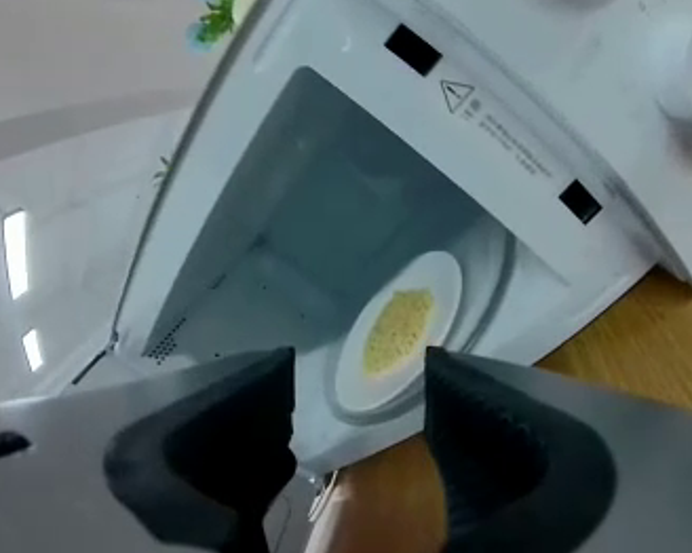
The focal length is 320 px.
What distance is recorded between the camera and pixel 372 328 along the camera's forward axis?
0.309 metres

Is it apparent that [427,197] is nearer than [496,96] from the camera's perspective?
No

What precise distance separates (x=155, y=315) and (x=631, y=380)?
303mm

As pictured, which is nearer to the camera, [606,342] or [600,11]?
[600,11]

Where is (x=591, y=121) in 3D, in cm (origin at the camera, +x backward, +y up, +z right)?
(-7.9, 4.6, 8.1)

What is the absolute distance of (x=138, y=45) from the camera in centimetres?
164.4

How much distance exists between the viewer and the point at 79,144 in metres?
2.395

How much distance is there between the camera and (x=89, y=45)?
4.331 feet

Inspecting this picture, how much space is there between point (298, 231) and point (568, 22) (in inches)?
16.59

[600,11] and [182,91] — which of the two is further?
[182,91]

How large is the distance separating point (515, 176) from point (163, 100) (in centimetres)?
229.6

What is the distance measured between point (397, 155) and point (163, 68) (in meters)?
2.263

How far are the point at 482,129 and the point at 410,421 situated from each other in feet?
0.650

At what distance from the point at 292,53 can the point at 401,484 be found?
0.296m

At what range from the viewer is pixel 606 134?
7.9cm

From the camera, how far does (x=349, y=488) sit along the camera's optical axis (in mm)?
292

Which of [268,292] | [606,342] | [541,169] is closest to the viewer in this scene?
[541,169]

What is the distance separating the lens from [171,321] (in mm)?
299

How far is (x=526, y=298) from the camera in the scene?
0.178 meters

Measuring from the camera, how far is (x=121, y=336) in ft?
0.845

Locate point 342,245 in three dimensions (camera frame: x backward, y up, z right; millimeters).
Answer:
(-458, 43, -5)

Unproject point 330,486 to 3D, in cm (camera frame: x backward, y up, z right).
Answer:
(-31.0, -21.3, -1.7)

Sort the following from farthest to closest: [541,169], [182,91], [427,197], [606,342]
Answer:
1. [182,91]
2. [427,197]
3. [606,342]
4. [541,169]
